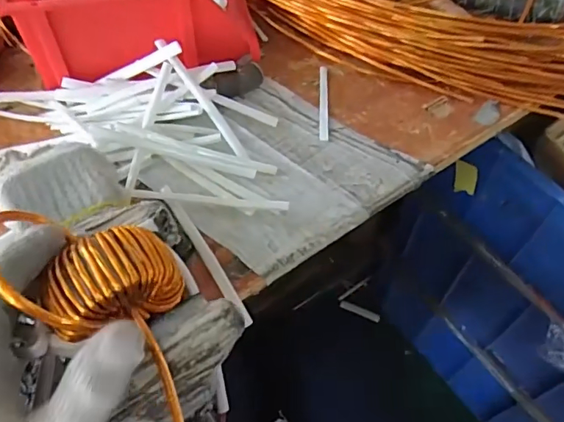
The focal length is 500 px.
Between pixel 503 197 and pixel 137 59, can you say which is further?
pixel 503 197

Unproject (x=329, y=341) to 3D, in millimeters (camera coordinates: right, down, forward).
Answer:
(131, 357, 1362)

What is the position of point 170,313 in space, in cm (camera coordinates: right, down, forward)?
(-6.4, 5.9, 28.9)

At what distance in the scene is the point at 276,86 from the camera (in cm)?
58.8

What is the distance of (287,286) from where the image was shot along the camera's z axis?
1388mm

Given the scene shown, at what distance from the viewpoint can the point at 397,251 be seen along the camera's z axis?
107.9 centimetres

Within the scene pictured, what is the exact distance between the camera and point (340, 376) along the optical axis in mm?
1350

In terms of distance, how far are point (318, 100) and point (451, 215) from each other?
1.230 feet

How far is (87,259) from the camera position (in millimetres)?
256

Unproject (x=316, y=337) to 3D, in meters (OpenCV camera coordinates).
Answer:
(0.095, 0.350, 1.374)

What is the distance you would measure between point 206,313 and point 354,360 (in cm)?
112.6

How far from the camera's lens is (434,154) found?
0.54 metres

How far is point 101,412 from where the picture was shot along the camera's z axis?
0.23 metres

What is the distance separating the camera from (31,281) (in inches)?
10.17

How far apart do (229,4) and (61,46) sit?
0.20 metres

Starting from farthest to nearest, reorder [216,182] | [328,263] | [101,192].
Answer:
[328,263], [216,182], [101,192]

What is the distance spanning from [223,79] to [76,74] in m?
0.16

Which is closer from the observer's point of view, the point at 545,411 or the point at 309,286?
the point at 545,411

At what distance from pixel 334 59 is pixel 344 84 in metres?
0.05

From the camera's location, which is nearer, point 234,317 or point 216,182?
point 234,317

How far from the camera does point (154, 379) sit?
27.8 centimetres

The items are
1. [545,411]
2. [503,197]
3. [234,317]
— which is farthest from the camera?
[545,411]

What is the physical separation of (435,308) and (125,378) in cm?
91.5
